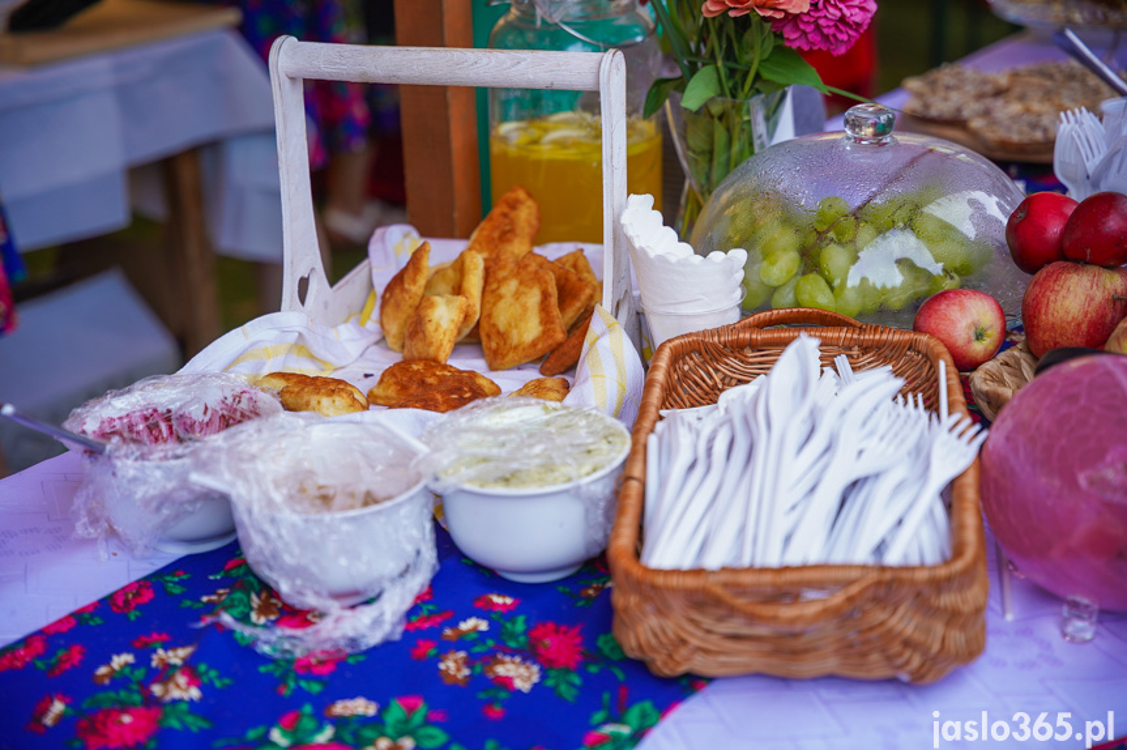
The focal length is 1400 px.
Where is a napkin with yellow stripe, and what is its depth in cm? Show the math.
Pixel: (371, 354)
Opposite edges: (203, 350), (637, 354)
Size in the image = sqrt((637 - 203)^2 + (354 - 350)^2) = 434 px
Actual size: about 37.3 cm
Distance = focal length * actual size / size in the image = 1400 * 37.3 / 434 = 120.3 cm
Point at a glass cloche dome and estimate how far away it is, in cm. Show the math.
Pixel: (865, 221)
Opposite edges: (700, 218), (1003, 226)
Size in the image = sqrt((1003 - 700)^2 + (226 - 218)^2) = 303 px
Actual size: about 26.1 cm
Distance = focal length * actual size / size in the image = 1400 * 26.1 / 303 = 120.6 cm
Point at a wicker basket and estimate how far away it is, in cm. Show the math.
Pixel: (795, 596)
Opposite edges: (704, 332), (858, 677)
Size in the image = sqrt((858 - 704)^2 + (677 - 332)^2) = 378 px
Actual size: about 23.0 cm
Distance = focal length * actual size / size in the image = 1400 * 23.0 / 378 = 85.2 cm
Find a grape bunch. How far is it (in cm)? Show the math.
Pixel: (854, 254)
Opposite edges: (731, 246), (993, 248)
Size in the image = sqrt((993 - 731)^2 + (248 - 246)^2) = 262 px
Actual size: about 22.1 cm
Distance = focal length * actual size / size in the image = 1400 * 22.1 / 262 = 118.1 cm
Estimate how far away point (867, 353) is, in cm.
109.9
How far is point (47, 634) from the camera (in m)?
0.957
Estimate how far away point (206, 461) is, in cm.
93.8
